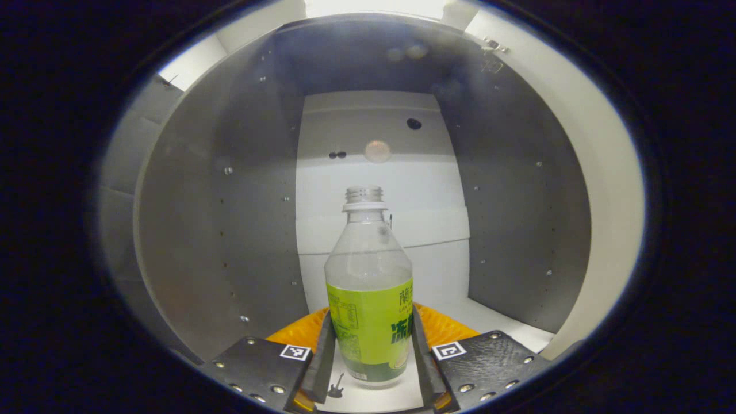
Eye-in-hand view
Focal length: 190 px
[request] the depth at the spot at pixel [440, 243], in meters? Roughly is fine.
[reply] Estimated at 0.36 m.
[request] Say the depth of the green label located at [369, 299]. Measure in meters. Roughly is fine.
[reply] 0.09 m.
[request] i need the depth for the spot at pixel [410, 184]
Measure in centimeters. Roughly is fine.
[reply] That's 38 cm.
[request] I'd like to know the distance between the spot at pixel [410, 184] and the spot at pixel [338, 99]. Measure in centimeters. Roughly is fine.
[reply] Estimated: 33 cm.
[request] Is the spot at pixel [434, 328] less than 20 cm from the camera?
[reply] yep
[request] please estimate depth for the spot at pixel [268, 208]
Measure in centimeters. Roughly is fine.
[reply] 23 cm or so.
